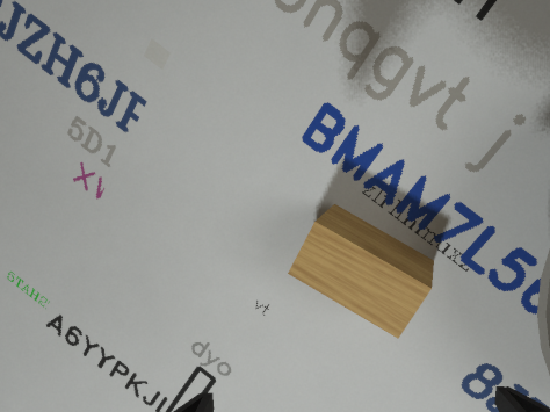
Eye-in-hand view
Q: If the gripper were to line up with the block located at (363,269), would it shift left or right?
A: right
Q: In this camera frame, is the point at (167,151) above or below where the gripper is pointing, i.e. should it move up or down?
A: up
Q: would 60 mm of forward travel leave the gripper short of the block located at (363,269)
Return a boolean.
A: true
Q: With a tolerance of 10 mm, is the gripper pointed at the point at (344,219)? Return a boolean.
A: false
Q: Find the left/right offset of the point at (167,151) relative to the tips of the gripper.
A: left 88 mm
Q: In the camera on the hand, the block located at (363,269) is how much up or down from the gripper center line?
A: up 9 mm
